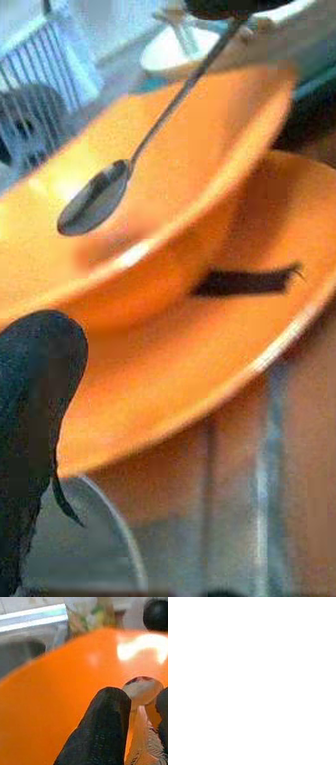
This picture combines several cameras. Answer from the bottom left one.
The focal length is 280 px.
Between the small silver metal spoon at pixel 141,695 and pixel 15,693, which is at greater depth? That would be pixel 15,693.
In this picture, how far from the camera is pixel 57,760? That's 7.0 cm.
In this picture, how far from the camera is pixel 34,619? 56.8 cm from the camera.
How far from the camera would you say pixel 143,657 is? Maybe 25.3 cm.
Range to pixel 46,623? It's roughly 55.5 cm from the lens.
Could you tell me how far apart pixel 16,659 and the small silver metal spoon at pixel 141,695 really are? They're about 42.2 cm apart.
